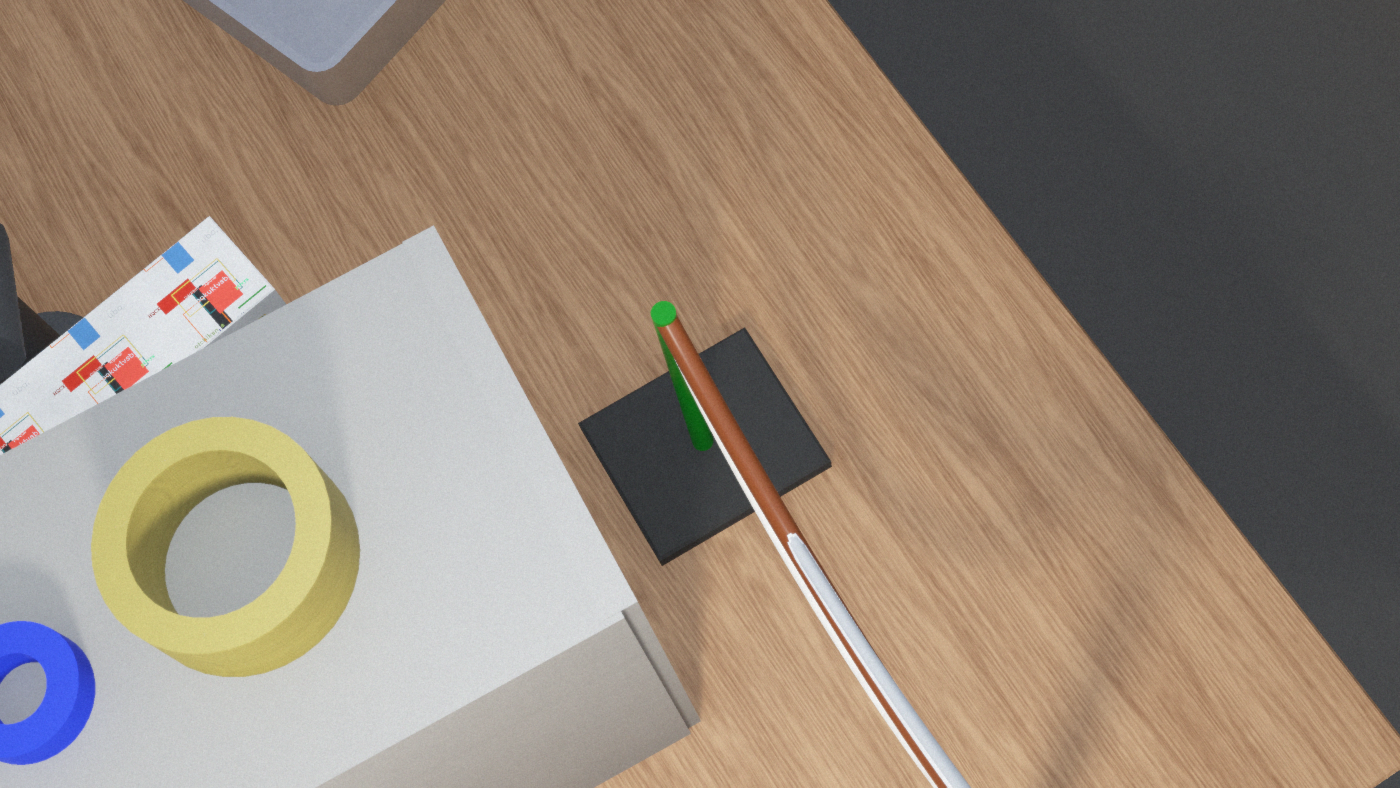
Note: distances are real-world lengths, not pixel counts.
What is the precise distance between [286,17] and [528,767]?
22.86 inches

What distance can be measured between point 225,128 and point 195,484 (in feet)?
1.554

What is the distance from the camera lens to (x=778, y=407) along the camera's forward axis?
3.861 feet

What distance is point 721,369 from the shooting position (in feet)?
3.901

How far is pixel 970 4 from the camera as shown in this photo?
1.618 m

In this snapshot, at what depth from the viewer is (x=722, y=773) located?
3.671ft

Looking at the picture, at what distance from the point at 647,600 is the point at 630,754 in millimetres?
101

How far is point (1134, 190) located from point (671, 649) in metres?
0.602

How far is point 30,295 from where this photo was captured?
1272mm

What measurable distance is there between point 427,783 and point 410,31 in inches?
22.39

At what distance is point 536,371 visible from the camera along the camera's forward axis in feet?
3.994

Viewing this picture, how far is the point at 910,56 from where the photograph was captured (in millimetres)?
1844

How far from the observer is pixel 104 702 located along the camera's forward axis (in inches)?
34.54

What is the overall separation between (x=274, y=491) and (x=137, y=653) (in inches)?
3.73

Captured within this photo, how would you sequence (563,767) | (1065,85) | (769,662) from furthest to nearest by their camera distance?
1. (1065,85)
2. (769,662)
3. (563,767)

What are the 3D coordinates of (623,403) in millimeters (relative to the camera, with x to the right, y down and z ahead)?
(-47, 6, 1188)

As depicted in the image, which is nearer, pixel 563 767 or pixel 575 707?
pixel 575 707

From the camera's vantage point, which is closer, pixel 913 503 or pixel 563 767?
pixel 563 767

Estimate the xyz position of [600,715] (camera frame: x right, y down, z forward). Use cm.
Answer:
(-5.1, 16.4, 99.1)

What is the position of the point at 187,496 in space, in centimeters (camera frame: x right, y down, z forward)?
(-23.5, 4.7, 89.4)

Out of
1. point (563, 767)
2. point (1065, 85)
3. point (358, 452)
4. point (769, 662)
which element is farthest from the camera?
point (1065, 85)

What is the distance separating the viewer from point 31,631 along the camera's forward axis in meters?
0.872

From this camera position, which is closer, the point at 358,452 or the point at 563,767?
the point at 358,452
